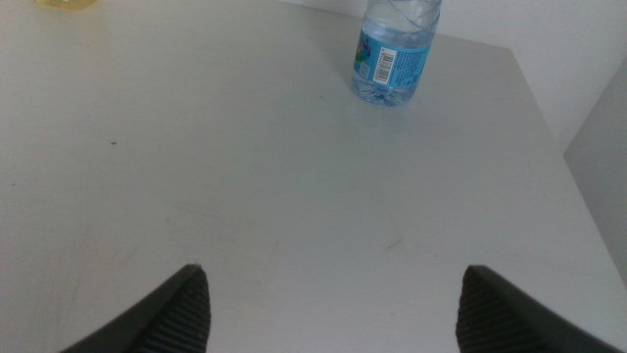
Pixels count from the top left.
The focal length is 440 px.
From the current fingertip position, the bottle seen at [399, 25] is reached by moving 0.06 m right, 0.06 m up and 0.30 m forward.
